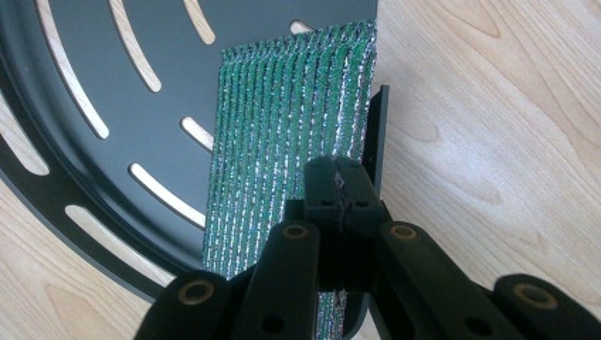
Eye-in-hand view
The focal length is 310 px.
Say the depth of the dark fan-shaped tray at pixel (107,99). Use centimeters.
about 17.3 centimeters
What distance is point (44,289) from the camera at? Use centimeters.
about 18.1 centimeters
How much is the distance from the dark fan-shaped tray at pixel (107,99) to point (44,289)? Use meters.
about 0.119 meters
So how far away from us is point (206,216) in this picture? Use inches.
about 6.8 inches
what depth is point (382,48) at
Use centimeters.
about 17.0 centimeters
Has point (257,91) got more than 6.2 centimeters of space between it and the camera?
yes
